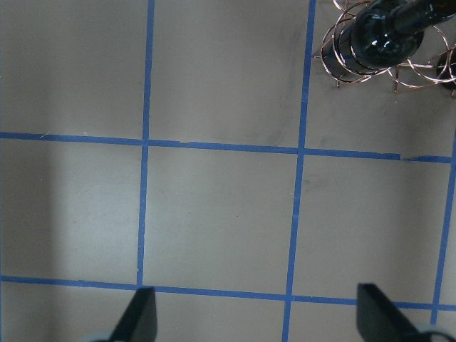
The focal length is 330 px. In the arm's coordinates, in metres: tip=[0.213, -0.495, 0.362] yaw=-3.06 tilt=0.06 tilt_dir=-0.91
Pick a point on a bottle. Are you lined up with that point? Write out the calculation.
Bottle: at (385, 33)
Going straight down, the gripper lands at: (246, 198)
Error right in the picture ≈ 0.138 m
Error up in the picture ≈ 0.184 m
Picture right, in the arm's axes = (cos(yaw), sin(yaw)) = (cos(-3.06), sin(-3.06)) = (-0.997, -0.082)
Picture up, in the arm's axes = (-sin(yaw), cos(yaw)) = (0.082, -0.997)
Move = error right · picture right + error up · picture up = 0.138 · (-0.997, -0.082) + 0.184 · (0.082, -0.997) = (-0.122, -0.195) m
Target = tip + move = (0.213, -0.495) + (-0.122, -0.195) = (0.091, -0.690) m
Length of the move = √((-0.122)² + (-0.195)²) = 0.230 m
Lined up (within 0.02 m)? 0.230 ≥ 0.02, so no
